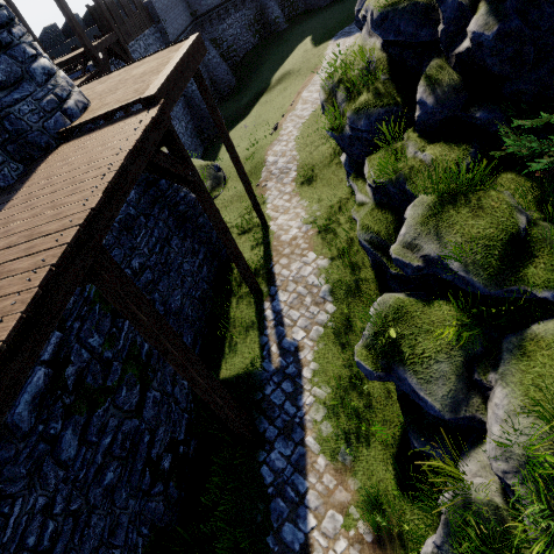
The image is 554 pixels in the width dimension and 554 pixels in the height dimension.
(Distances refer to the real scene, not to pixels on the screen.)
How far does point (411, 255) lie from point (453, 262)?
751mm

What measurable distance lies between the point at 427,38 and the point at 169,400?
382 inches

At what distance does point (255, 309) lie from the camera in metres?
10.5

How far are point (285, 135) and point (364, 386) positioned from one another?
13.0 meters

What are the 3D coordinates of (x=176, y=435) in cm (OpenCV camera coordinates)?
(-215, 336, 796)

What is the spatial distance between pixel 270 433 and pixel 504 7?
29.6ft

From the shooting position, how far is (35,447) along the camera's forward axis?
17.9ft

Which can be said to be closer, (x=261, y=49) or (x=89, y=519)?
(x=89, y=519)

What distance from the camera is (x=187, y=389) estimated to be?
899 cm

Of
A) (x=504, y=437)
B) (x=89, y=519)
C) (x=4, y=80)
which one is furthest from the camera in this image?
(x=4, y=80)

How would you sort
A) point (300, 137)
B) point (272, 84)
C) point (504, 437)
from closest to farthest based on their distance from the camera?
1. point (504, 437)
2. point (300, 137)
3. point (272, 84)

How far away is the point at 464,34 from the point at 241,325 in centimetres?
814

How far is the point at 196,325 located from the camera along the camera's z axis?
401 inches

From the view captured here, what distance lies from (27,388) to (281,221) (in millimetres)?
9186

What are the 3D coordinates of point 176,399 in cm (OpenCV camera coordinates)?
(-226, 272, 832)

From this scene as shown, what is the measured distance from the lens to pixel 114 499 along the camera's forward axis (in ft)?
20.7

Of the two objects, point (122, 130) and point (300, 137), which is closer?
point (122, 130)

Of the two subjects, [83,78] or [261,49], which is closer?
[83,78]

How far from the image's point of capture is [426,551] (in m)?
5.22

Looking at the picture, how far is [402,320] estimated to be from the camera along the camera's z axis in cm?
656

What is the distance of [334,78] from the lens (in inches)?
453

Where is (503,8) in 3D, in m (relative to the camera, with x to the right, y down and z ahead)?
(3.85, -4.59, 6.35)

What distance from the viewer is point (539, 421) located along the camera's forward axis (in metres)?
4.58
